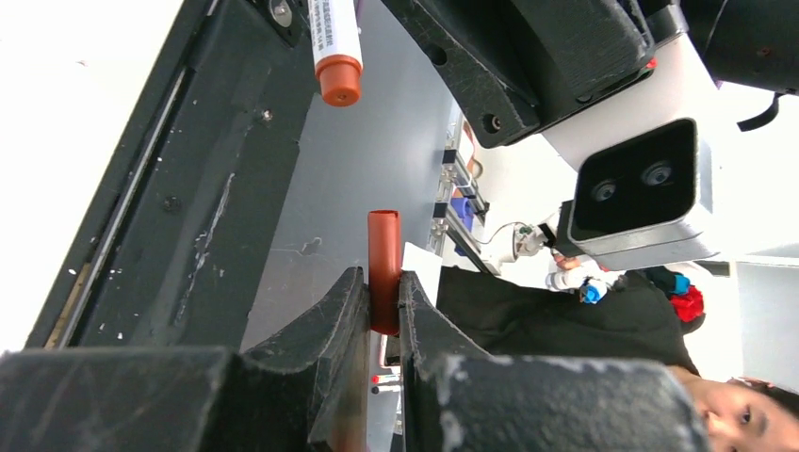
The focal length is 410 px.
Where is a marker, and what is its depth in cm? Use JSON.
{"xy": [334, 24], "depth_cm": 9.0}
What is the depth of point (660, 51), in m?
0.12
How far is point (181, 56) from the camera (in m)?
0.32
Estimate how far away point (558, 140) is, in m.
0.16
